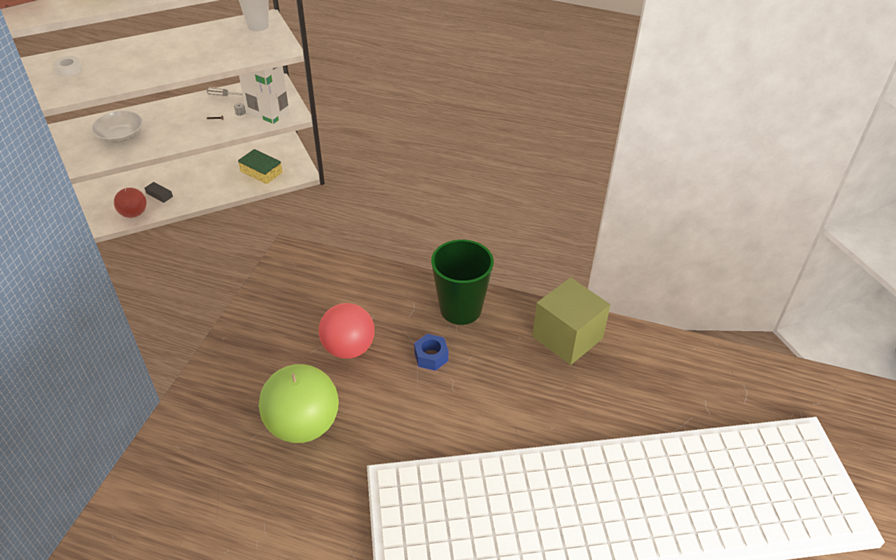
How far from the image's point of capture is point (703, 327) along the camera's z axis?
1.85 metres

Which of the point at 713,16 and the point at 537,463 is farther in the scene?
the point at 713,16

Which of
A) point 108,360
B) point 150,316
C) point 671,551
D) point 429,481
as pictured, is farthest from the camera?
point 150,316

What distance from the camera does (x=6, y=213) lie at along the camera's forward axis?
3.145 ft

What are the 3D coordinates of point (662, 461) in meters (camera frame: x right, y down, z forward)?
(0.196, 0.166, 0.736)

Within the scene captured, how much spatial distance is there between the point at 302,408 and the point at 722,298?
129.3 cm

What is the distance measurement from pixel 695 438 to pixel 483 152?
65.66 inches

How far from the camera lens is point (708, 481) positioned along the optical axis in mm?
723

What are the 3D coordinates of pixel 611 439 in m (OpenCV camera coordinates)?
(0.154, 0.150, 0.757)

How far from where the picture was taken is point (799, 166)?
1.52 m

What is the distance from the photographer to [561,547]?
679mm

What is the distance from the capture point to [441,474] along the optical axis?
28.64 inches

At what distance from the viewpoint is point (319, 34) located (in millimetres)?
2803

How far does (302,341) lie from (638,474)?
36.6 centimetres

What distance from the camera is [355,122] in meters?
2.43

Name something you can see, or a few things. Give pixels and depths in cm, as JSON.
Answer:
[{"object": "ball", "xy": [346, 330], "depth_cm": 80.0}, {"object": "block", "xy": [570, 320], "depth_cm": 80.7}]

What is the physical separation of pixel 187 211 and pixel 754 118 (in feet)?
4.61

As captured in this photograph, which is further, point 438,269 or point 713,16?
point 713,16
